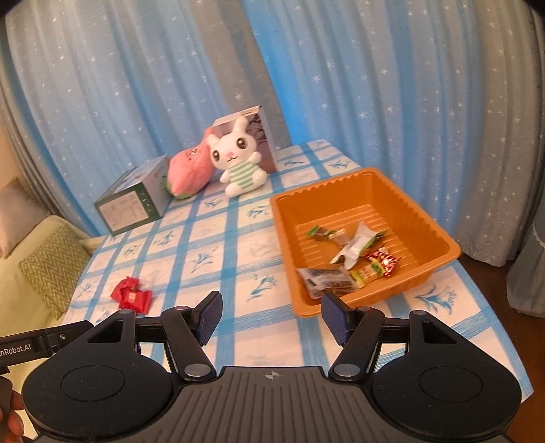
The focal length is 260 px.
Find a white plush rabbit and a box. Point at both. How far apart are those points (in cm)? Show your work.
White plush rabbit: pixel (233, 153), depth ≈ 58.7 cm
Box: pixel (139, 197), depth ≈ 64.1 cm
Gap in the image plane ≈ 29.4 cm
Depth gap = 64.1 − 58.7 = 5.4 cm
Total distance = √(gap in the image plane² + depth gap²) = √(29.4² + 5.4²) = 29.9 cm
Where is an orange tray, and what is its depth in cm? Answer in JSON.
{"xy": [337, 202], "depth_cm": 46.5}
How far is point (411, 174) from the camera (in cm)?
84.5
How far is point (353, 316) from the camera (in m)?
0.093
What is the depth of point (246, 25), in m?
0.600
